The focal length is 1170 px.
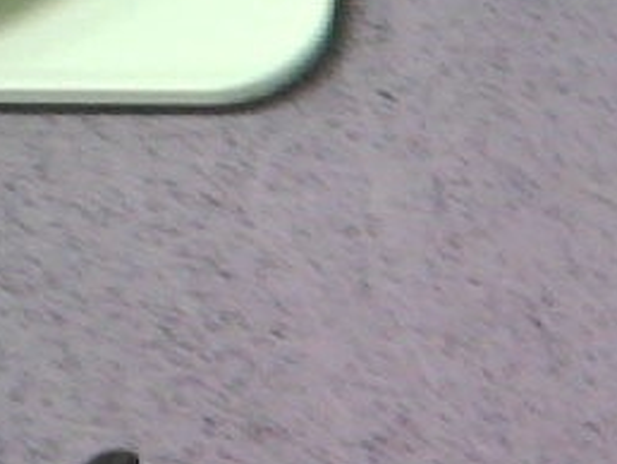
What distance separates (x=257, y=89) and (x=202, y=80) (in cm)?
1.8

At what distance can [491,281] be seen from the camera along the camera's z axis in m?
0.318

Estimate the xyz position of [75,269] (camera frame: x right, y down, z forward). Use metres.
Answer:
(-0.065, 0.010, 0.344)

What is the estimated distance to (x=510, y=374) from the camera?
0.985ft

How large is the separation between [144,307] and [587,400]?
12.3cm

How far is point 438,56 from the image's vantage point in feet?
1.216

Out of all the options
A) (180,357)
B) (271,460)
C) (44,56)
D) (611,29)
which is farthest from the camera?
(44,56)

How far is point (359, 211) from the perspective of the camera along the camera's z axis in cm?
33.9

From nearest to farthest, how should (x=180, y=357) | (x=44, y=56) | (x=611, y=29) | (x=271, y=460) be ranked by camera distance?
(x=271, y=460)
(x=180, y=357)
(x=611, y=29)
(x=44, y=56)

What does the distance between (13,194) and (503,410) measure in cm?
16.3

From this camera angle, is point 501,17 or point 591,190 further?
point 501,17

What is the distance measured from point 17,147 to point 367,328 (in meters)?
0.131

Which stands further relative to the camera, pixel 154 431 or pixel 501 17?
pixel 501 17

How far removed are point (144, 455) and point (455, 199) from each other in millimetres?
110

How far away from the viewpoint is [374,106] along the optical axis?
0.362 metres

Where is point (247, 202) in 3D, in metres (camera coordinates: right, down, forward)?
(-0.018, -0.009, 0.348)

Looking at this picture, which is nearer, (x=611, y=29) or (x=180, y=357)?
(x=180, y=357)

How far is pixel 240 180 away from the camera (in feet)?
1.158

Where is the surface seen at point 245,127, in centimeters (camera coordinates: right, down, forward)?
(-1.9, -3.2, 36.6)

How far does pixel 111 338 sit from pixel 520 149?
5.03 inches

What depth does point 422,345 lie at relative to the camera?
1.017ft

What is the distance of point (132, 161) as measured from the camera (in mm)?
364

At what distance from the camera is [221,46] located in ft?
1.244
